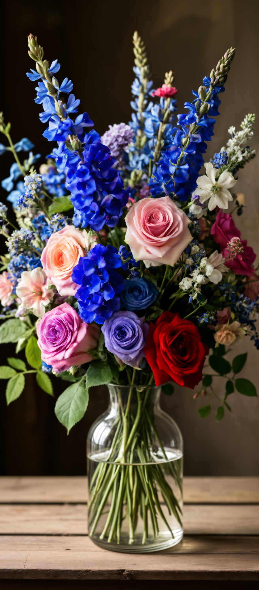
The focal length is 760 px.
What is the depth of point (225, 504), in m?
1.170
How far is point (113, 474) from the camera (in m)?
0.976
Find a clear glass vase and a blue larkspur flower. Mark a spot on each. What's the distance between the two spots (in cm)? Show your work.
Clear glass vase: pixel (134, 474), depth ≈ 97.1 cm
Blue larkspur flower: pixel (191, 157), depth ≈ 86.7 cm
Gap across the image ≈ 39.2 cm
Depth gap = 97.1 − 86.7 = 10.4 cm
Straight-line distance = √(gap across the image² + depth gap²) = √(39.2² + 10.4²) = 40.6 cm
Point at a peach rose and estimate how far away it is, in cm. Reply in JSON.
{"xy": [64, 257], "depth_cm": 88.1}
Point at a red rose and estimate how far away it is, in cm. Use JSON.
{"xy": [175, 350], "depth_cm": 86.2}
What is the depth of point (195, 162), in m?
0.875
